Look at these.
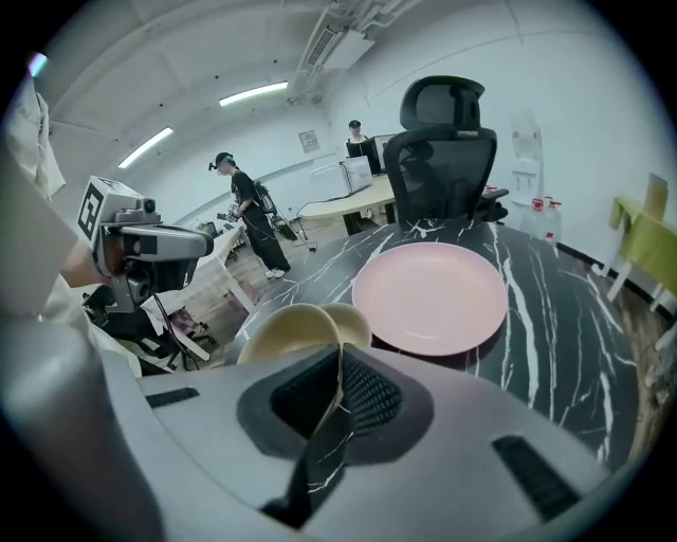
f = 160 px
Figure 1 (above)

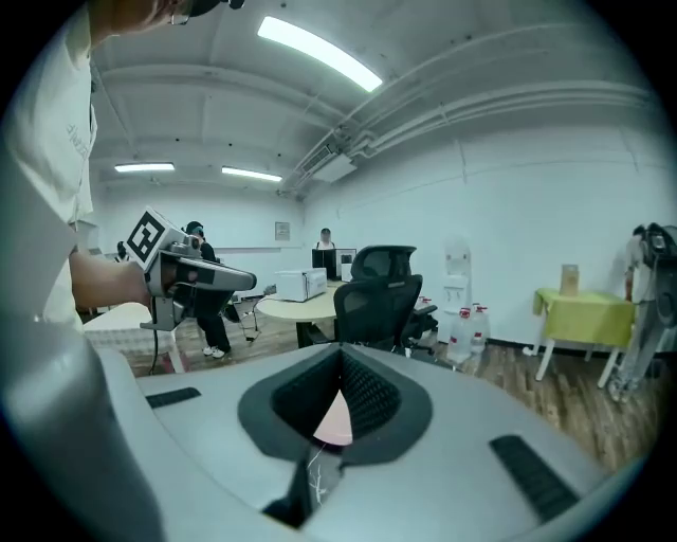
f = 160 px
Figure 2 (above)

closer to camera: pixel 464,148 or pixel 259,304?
Pixel 259,304

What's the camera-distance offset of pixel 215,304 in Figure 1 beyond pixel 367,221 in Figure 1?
About 42.5 inches

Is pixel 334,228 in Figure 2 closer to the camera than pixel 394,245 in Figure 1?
No

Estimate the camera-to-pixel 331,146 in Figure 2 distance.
About 93.5 inches

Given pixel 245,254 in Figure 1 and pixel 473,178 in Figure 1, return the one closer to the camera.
Pixel 473,178 in Figure 1

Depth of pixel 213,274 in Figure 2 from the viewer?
About 7.0 inches

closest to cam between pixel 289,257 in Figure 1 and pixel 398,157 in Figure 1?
Pixel 398,157 in Figure 1

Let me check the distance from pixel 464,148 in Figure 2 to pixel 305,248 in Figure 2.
About 177.3 inches

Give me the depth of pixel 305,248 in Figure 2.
About 195.0 inches

